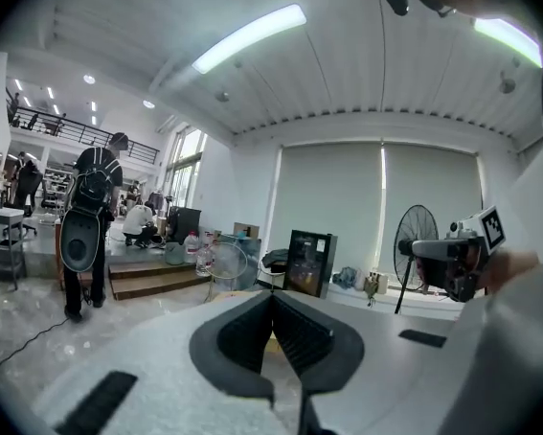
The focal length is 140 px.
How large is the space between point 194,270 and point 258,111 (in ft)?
9.739

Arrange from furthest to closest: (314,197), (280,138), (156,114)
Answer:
(156,114) → (280,138) → (314,197)

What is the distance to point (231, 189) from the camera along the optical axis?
2987 mm

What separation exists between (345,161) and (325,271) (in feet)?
5.921

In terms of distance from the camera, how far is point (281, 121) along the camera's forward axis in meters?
2.409

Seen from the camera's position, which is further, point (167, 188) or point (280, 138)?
point (167, 188)

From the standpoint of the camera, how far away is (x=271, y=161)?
2.584m

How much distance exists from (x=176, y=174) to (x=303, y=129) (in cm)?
514.8

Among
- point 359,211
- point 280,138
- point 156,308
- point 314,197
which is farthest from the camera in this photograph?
point 280,138

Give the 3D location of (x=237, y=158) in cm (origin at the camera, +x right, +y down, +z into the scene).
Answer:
(-73.4, -130.0, 301.2)

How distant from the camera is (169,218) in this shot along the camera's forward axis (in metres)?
2.754

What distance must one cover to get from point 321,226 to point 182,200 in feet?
14.896

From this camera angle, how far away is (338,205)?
2.104 metres

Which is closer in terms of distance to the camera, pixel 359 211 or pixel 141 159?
pixel 359 211

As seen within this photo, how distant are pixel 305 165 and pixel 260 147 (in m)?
1.006

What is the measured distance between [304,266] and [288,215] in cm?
127.2

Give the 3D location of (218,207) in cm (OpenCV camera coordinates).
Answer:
(-117.5, -22.7, 311.2)

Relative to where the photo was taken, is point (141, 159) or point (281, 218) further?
point (141, 159)

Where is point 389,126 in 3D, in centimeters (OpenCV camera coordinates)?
(174.2, -134.6, 158.6)

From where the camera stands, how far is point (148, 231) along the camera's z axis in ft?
7.252

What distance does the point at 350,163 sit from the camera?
2065 mm

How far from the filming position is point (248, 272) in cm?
219.8

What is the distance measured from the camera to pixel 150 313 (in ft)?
3.468
